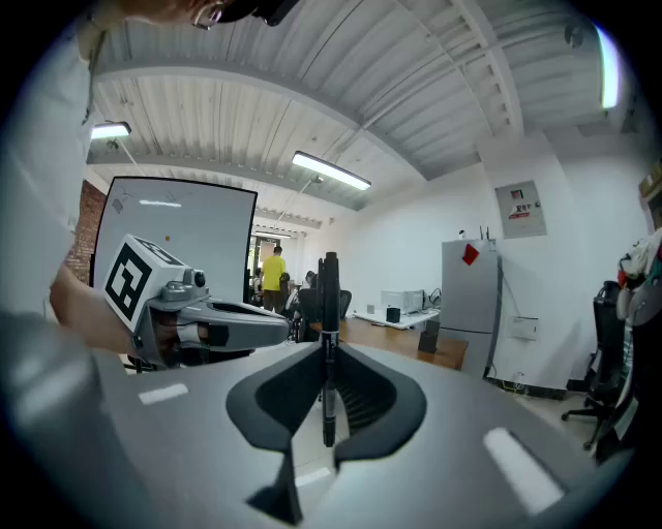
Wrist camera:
range to the point at (383,183): 2.66 m.
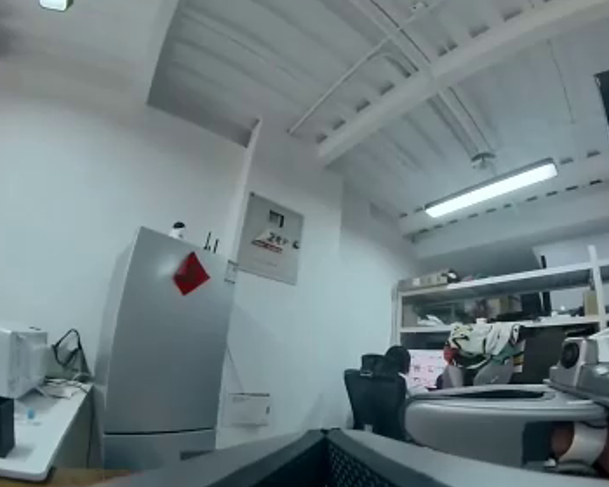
range to the point at (449,280): 2.50 m.
